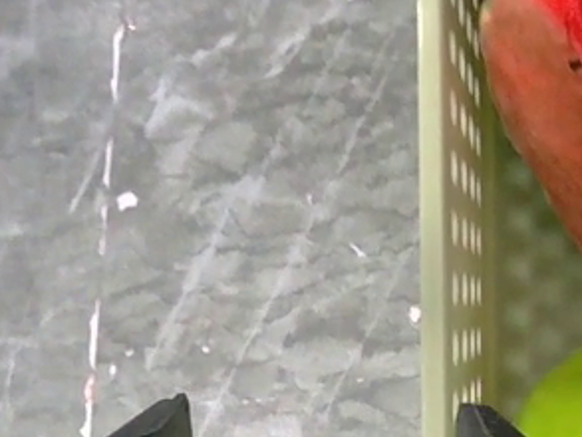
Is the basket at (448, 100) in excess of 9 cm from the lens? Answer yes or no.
yes
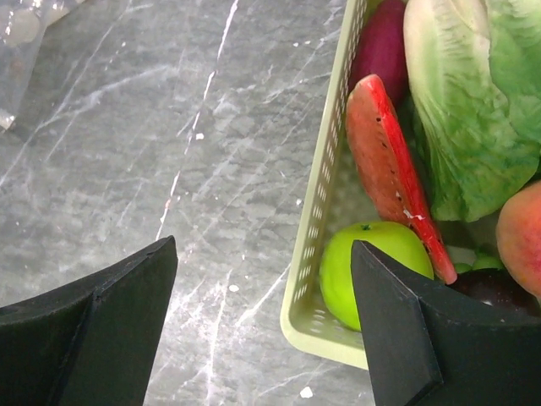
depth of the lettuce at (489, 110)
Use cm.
21.7 cm
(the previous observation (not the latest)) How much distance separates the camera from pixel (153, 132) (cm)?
31.6 cm
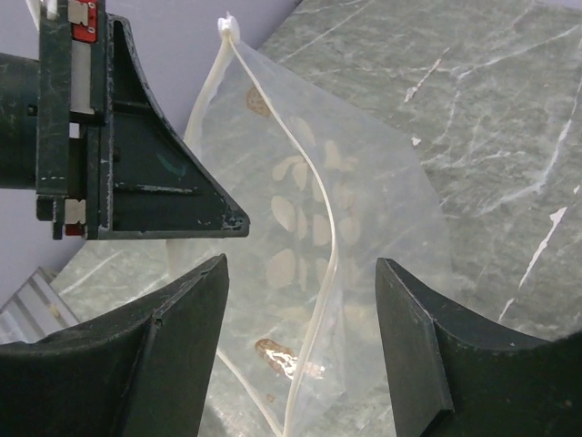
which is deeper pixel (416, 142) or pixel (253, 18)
pixel (253, 18)
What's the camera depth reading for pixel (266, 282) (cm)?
46.7 cm
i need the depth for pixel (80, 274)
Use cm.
56.9 cm
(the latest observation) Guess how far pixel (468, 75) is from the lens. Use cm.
49.6 cm
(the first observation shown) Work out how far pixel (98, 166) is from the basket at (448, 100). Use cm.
15.5 cm
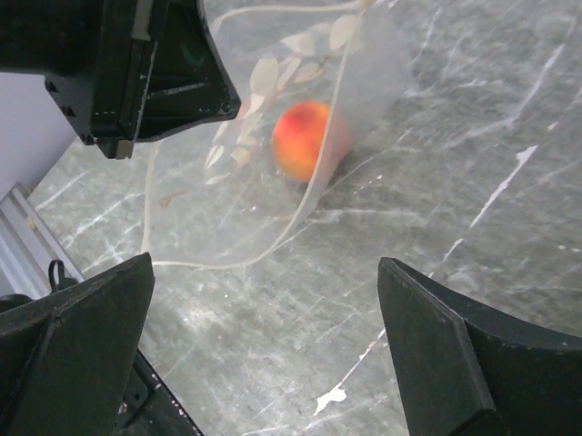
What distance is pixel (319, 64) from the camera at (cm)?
47.7 cm
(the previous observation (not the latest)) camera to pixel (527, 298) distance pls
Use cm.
36.5 cm
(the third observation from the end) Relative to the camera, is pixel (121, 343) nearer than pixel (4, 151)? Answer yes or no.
yes
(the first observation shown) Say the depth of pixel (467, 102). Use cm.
23.8 cm
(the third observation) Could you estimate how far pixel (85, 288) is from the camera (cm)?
55.5 cm
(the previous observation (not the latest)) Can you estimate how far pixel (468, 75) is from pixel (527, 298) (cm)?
29.4 cm
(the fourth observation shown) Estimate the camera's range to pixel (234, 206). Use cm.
46.3 cm
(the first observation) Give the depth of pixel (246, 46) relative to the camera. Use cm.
30.9 cm
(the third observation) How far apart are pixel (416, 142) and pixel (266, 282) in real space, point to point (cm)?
25.0 cm
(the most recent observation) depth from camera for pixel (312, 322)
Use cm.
39.9 cm
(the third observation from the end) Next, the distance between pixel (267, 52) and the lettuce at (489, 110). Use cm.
20.0 cm
